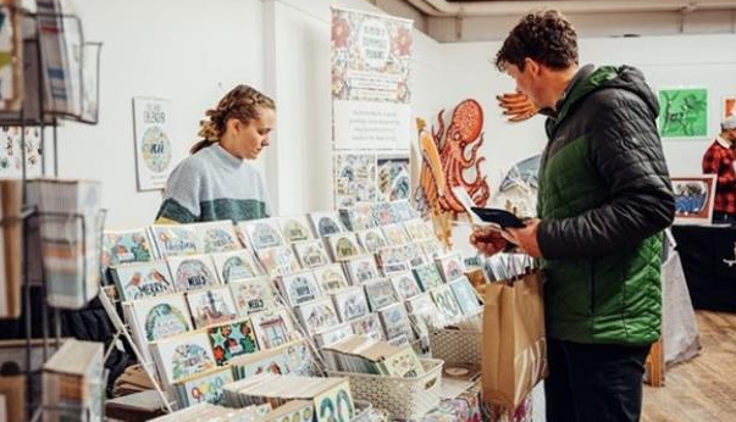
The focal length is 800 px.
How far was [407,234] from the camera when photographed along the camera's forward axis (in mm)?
2769

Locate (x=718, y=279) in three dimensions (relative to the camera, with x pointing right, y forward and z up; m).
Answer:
(3.13, 7.29, -0.62)

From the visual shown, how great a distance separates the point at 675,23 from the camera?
33.6 feet

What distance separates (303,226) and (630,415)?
1018 mm

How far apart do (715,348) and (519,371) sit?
4547 mm

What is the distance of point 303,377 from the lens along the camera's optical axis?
5.88 ft

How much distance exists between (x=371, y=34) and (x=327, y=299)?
381 cm

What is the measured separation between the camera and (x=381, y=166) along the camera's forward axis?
5.90 metres

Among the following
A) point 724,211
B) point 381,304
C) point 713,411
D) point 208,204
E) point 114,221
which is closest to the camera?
point 381,304

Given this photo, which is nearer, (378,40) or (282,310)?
(282,310)

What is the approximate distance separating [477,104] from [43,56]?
8.70m

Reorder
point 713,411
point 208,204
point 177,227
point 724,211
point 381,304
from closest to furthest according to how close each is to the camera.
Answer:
point 177,227 < point 381,304 < point 208,204 < point 713,411 < point 724,211

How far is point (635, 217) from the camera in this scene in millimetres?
1956

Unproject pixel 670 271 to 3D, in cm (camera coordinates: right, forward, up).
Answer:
(200, 539, -40)

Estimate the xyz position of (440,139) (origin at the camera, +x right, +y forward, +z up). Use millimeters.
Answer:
(862, 9651, 857)

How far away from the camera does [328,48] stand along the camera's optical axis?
5.97 metres

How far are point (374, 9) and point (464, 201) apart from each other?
5190 millimetres

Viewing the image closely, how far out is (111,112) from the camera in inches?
143

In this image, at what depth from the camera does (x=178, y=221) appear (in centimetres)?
300

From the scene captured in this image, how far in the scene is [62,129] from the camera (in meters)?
3.37

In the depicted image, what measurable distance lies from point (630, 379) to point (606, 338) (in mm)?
130

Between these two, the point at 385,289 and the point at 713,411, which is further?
the point at 713,411

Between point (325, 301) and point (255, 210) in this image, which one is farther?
point (255, 210)
